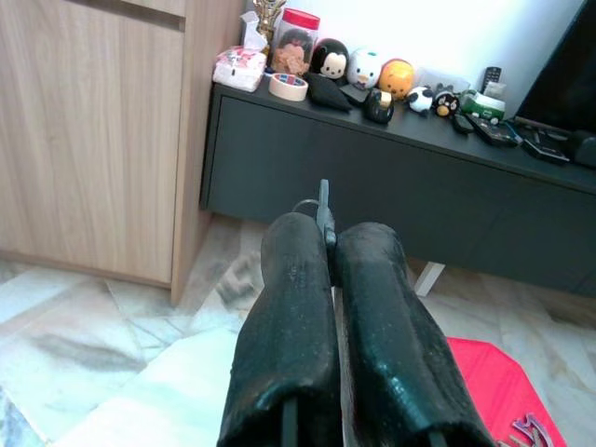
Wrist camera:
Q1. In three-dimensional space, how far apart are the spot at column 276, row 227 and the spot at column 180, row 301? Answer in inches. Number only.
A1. 39.9

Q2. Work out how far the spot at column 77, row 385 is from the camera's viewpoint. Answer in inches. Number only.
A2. 31.5

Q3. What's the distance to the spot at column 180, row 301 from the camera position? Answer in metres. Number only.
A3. 1.032

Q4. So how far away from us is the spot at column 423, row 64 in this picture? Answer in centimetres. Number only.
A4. 117.4

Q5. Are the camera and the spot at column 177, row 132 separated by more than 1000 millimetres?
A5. No

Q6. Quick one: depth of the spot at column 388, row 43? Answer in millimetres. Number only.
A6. 1137

